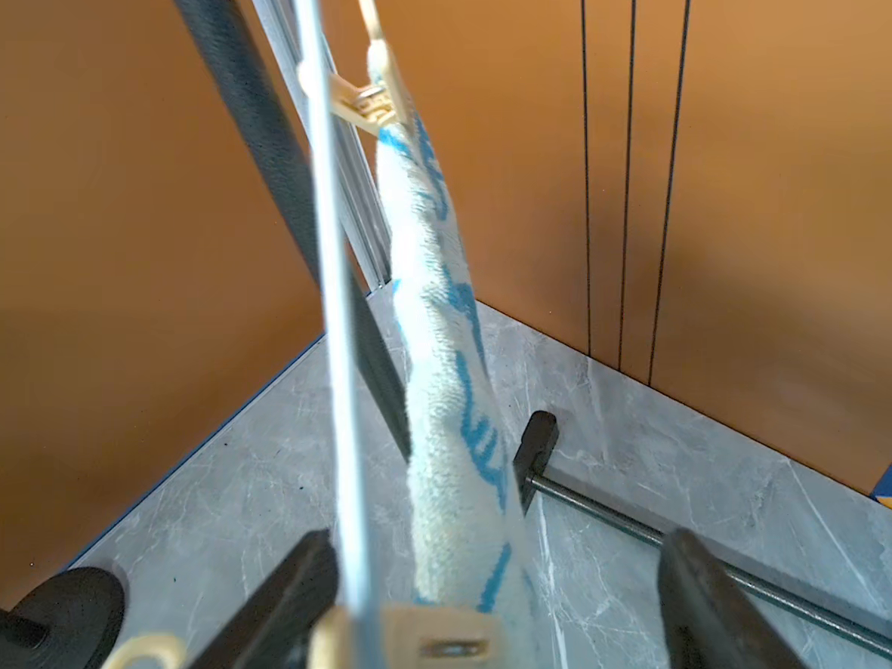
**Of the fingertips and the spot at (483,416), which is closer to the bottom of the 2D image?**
the fingertips

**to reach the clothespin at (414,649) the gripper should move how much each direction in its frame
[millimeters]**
left: 14, down: 3, back: 14

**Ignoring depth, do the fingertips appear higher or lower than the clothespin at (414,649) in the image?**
higher

